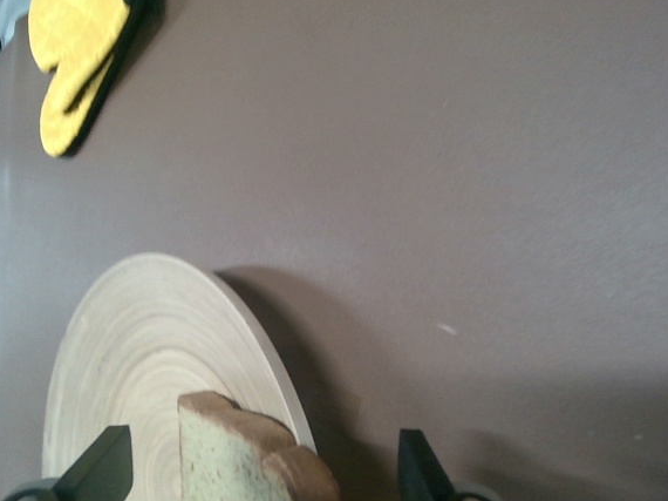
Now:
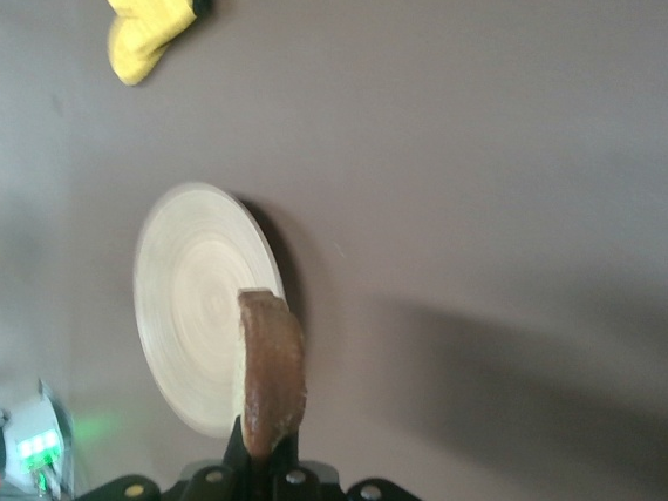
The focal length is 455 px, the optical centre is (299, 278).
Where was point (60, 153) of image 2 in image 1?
out of view
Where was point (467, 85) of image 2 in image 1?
out of view
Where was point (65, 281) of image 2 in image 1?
out of view
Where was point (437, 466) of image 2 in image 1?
out of view
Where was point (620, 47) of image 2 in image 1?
out of view
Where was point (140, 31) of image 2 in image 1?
[67, 76]
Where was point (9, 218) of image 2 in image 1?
out of view
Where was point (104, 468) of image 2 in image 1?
out of view
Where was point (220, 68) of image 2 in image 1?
[170, 79]
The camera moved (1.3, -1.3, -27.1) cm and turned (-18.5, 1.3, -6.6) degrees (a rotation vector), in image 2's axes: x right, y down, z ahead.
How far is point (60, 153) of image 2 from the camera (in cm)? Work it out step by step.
In image 1: out of view, so can't triangulate
Estimated depth ~ 88.9 cm
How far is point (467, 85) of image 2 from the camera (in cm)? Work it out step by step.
In image 1: out of view, so can't triangulate
Estimated depth ~ 36.1 cm
